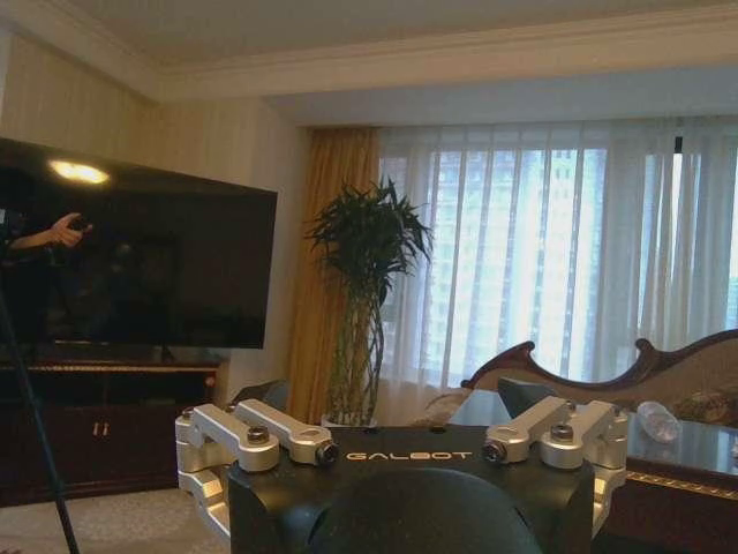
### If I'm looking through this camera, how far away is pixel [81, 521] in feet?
6.0

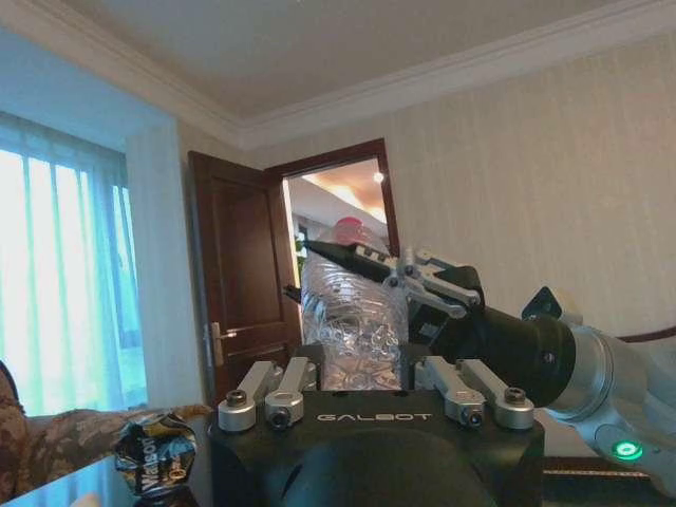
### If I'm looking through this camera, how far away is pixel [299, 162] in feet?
8.9

